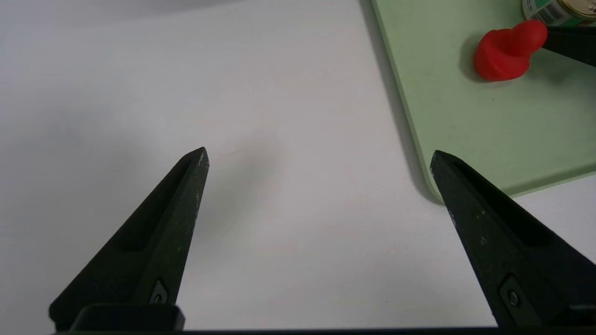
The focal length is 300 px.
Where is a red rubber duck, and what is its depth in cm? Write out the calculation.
Position in the image: (508, 45)
Edge pixels: (505, 29), (518, 76)
Apparent size = sqrt((518 - 505)^2 + (76 - 29)^2) = 49 px
Real size ≈ 4.1 cm
Depth = focal length * real size / apparent size = 300 * 4.1 / 49 = 25.1 cm
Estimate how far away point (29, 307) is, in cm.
21.9
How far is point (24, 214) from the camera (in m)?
0.226
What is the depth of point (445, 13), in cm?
27.2
